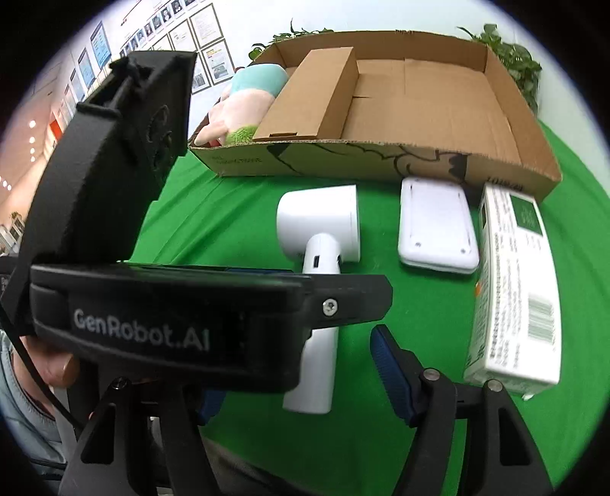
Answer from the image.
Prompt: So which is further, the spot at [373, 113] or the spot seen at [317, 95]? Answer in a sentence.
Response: The spot at [373, 113] is further away.

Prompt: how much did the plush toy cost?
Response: i can't tell the toy's price from the photo.

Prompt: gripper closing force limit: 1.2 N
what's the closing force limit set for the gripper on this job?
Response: the gripper's closing force limit is 1.2 N.

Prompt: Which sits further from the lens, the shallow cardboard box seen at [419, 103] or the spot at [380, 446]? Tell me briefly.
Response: The shallow cardboard box seen at [419, 103], by depth.

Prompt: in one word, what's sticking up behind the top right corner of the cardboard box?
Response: plant

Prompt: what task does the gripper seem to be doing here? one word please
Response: packing

